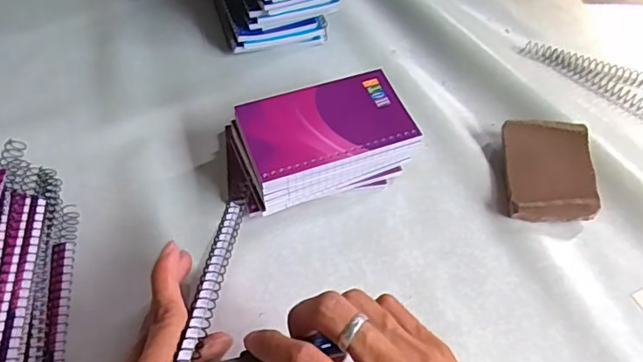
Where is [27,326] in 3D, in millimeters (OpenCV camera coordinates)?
(-185, 91, 332)

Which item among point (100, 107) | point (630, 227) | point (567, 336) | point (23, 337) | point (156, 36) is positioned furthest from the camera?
point (156, 36)

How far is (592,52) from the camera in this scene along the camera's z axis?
542 mm

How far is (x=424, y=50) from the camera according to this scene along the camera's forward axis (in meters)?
0.527

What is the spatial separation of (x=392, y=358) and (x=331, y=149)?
0.200 metres

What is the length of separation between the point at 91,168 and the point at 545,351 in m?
0.381

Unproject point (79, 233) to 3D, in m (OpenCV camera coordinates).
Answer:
(-0.188, 0.040, 0.410)

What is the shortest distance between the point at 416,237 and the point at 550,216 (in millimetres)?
106

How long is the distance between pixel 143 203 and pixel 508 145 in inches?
12.02

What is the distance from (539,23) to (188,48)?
36.8 centimetres

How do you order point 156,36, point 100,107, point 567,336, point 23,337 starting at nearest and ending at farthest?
point 23,337 < point 567,336 < point 100,107 < point 156,36

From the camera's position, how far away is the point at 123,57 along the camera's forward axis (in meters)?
0.526

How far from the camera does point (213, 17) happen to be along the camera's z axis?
554 millimetres

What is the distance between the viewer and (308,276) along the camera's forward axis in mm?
392

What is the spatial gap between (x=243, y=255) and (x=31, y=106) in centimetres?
26.3

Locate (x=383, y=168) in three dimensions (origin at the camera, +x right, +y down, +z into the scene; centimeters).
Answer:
(5.1, -1.0, 43.1)

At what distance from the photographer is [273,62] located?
0.524 meters

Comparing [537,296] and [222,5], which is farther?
[222,5]

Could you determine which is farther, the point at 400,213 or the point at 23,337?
the point at 400,213

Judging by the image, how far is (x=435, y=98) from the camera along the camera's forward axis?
1.626 feet

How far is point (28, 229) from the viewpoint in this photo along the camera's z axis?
353 millimetres

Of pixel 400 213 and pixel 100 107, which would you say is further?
pixel 100 107

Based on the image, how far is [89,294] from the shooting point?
0.385 m
